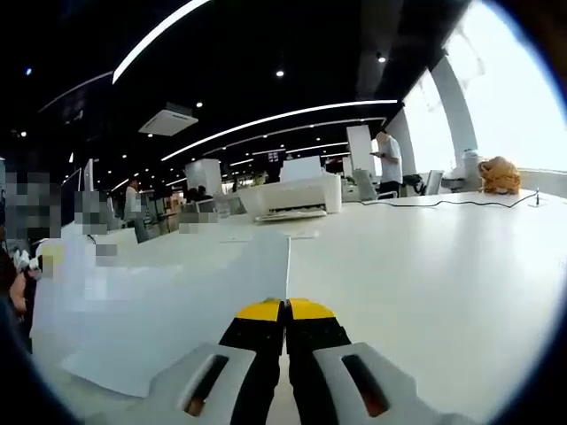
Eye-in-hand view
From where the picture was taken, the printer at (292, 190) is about 0.74 metres away.
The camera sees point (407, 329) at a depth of 0.11 metres.
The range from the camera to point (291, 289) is 0.22 metres.
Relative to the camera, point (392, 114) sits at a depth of 3.93 metres.
